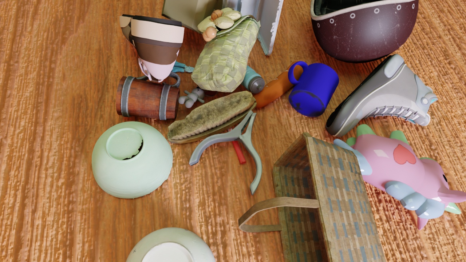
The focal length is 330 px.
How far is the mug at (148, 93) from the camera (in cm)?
68.1
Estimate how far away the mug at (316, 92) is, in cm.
70.7
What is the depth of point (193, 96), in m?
0.686
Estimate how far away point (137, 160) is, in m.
0.574
